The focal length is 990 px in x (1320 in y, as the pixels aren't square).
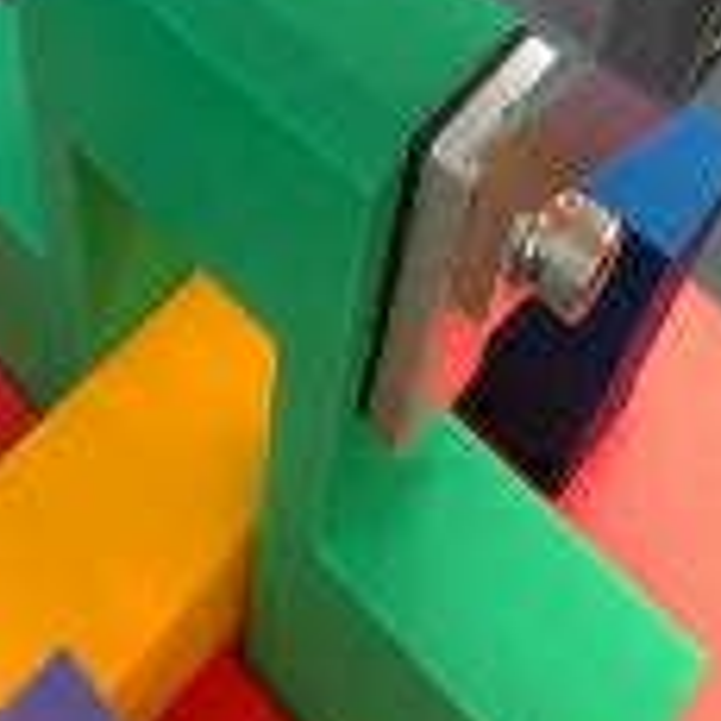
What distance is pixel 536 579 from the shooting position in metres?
0.156

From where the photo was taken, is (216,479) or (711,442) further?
(711,442)

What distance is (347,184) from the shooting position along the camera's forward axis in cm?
11.0

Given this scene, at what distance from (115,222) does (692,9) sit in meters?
0.100

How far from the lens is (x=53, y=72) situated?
142 millimetres

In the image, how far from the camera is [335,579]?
0.493 feet

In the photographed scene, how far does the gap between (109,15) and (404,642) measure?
78 mm

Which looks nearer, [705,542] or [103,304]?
[103,304]

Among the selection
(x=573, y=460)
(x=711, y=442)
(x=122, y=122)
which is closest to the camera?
(x=122, y=122)

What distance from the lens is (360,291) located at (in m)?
0.119

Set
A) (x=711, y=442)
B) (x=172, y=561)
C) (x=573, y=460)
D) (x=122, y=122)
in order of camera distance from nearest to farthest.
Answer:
1. (x=122, y=122)
2. (x=172, y=561)
3. (x=573, y=460)
4. (x=711, y=442)

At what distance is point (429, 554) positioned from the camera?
0.507ft

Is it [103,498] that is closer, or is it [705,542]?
[103,498]

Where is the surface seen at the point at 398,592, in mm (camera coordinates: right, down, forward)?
(5, 26, 150)

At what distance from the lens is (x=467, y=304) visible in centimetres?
12.1

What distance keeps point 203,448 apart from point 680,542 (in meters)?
0.104

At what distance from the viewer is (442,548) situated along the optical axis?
0.510 ft

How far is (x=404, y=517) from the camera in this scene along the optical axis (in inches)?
6.18

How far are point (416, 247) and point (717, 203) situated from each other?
8.8 centimetres

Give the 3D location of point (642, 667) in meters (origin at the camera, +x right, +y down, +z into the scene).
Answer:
(0.041, 0.034, 0.152)

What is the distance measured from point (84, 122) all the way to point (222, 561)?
5.8 cm

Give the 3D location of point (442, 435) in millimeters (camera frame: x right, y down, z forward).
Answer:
(13, 9, 165)

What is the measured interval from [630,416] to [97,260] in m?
0.123
